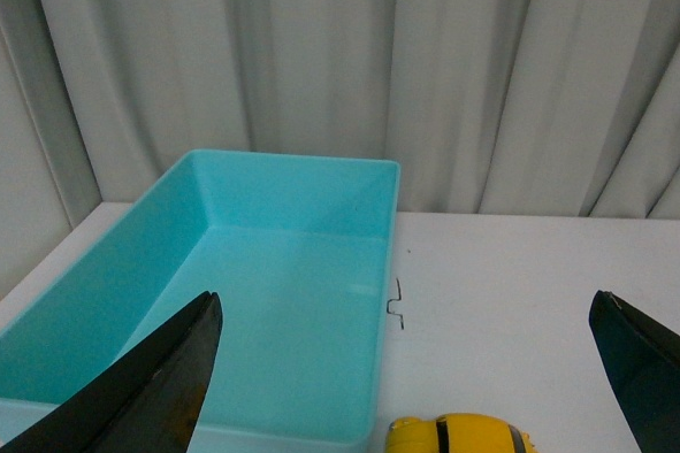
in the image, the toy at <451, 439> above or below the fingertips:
below
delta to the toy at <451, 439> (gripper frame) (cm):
right by 5.3, then down by 21.9, then forward by 10.4
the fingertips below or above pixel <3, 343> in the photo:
above
